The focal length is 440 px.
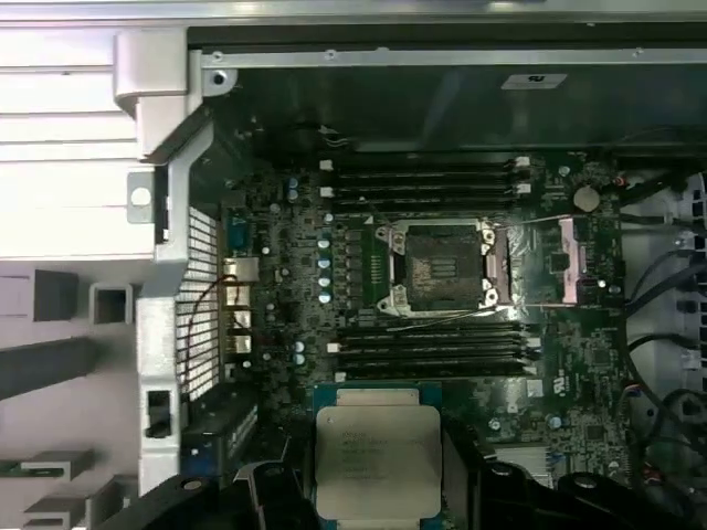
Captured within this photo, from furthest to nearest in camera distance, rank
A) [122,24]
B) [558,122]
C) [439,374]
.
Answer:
[122,24] > [439,374] > [558,122]

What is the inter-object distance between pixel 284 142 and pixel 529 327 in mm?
230

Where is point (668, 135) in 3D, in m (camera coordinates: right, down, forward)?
(0.230, -0.099, 0.315)

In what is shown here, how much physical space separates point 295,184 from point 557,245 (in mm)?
210

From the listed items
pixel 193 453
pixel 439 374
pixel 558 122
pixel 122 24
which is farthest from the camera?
pixel 122 24

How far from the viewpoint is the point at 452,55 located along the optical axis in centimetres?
19.5

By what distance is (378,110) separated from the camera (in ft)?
0.865

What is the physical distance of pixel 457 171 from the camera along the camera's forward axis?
34.3 cm

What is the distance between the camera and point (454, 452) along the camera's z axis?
124 millimetres

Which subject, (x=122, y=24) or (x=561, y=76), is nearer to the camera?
(x=561, y=76)

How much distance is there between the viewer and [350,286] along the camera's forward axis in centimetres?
33.6

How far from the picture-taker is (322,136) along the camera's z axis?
30.6 cm

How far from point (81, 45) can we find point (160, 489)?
0.398 m

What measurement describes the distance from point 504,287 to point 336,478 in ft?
0.775

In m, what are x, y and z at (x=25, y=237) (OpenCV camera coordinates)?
(-0.267, -0.026, 0.352)

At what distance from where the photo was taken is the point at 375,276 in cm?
33.8

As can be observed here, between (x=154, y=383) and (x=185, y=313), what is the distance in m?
0.055

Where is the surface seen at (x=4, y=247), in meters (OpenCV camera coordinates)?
(-0.283, -0.018, 0.351)

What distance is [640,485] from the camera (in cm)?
33.2

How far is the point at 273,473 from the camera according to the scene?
0.107 metres

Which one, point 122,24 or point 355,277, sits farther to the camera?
point 122,24

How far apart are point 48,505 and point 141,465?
224 mm

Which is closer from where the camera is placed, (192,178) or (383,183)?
(192,178)
